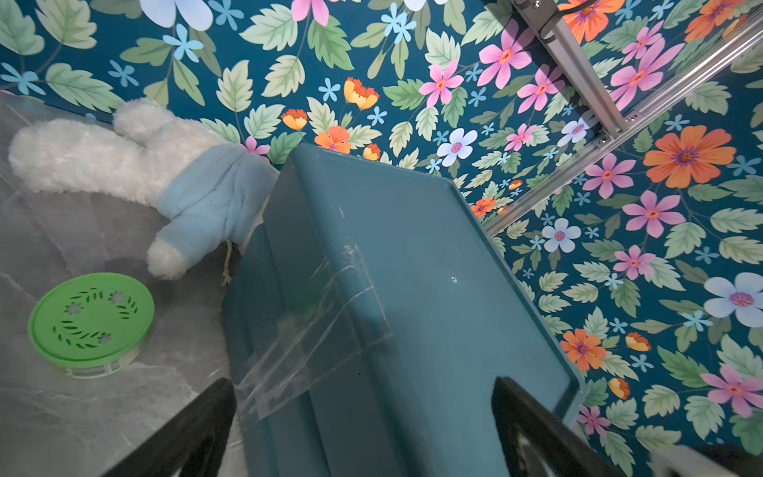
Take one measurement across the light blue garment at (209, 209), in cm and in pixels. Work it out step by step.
Real span ≈ 12.5 cm
Edge pixels: (174, 247), (260, 156)
Span in the image = √((260 − 174)² + (247 − 156)²) = 125 px
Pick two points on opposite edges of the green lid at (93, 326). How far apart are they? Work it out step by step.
Real span ≈ 6.9 cm
Edge pixels: (76, 278), (107, 362)
Span in the image = √((107 − 76)² + (362 − 278)²) = 90 px
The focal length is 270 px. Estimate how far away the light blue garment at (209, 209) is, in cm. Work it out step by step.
Distance from the camera = focal length × real span / span in the image = 270 × 12.5 / 125 = 27.0 cm
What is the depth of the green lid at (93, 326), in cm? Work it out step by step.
Distance from the camera = focal length × real span / span in the image = 270 × 6.9 / 90 = 20.7 cm
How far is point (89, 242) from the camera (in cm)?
26.7
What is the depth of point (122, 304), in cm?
21.6
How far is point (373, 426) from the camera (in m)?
0.12
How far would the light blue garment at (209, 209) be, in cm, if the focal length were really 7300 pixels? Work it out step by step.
Distance from the camera = focal length × real span / span in the image = 7300 × 12.5 / 125 = 730.0 cm
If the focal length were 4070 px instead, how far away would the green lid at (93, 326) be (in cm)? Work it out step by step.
Distance from the camera = focal length × real span / span in the image = 4070 × 6.9 / 90 = 312.0 cm
